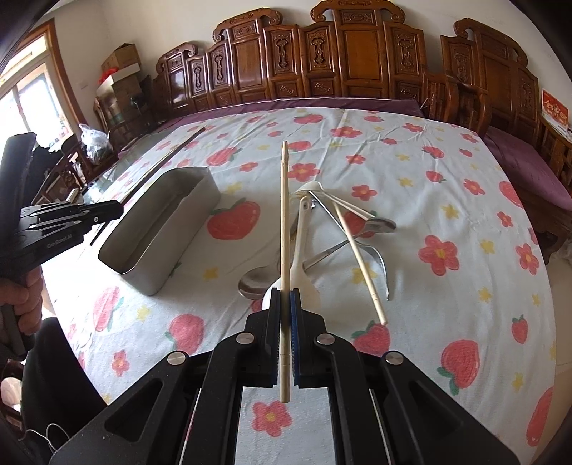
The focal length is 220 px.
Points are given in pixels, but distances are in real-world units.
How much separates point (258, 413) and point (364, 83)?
1.327 metres

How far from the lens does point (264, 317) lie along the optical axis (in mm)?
95

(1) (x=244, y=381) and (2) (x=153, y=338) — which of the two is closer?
(1) (x=244, y=381)

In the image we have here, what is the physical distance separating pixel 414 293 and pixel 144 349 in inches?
11.89

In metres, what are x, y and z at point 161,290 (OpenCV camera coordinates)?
(-0.159, 0.063, 0.249)

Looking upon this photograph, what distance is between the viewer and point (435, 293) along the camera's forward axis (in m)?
0.183

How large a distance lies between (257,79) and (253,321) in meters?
1.475

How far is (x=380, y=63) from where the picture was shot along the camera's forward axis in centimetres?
79.0

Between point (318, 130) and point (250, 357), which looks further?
point (318, 130)

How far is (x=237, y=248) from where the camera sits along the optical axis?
270 millimetres

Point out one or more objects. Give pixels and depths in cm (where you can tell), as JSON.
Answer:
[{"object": "grey metal tin", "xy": [161, 229]}, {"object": "pale loose chopstick", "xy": [361, 265], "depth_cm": 21.7}, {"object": "strawberry-print tablecloth", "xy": [447, 179], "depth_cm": 28.4}]

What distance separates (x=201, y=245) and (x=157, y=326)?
12.3cm

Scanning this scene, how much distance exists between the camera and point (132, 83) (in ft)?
4.077

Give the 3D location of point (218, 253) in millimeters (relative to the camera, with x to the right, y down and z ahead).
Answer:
(-83, 15, 270)

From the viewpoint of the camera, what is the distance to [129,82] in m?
1.213

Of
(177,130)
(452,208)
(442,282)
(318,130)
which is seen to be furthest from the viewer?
(177,130)

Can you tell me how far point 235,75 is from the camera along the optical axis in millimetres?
1136

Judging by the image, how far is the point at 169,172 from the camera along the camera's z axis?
0.349m
